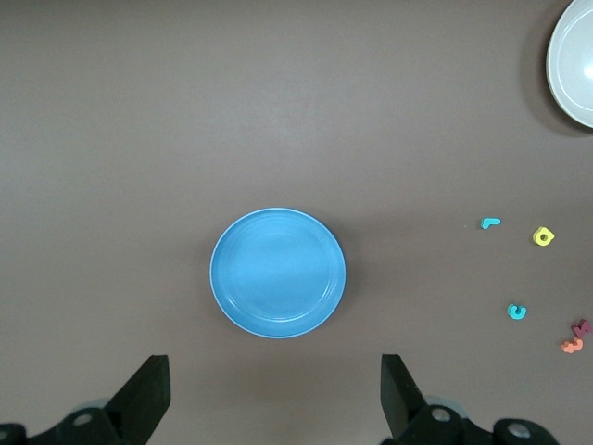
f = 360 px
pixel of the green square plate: not visible
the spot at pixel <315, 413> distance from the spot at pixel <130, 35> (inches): 24.9
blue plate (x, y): <278, 273>
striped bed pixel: striped bed not visible
